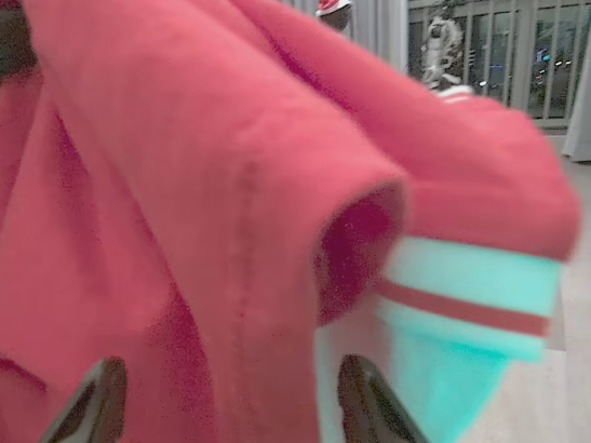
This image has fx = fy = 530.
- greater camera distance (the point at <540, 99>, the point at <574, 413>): point at <540, 99>
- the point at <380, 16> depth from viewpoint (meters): 3.66
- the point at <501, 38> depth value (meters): 3.72
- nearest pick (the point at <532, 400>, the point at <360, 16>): point at <532, 400>
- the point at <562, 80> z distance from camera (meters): 3.64
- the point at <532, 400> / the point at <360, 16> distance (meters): 3.07
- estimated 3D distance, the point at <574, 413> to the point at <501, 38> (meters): 3.17
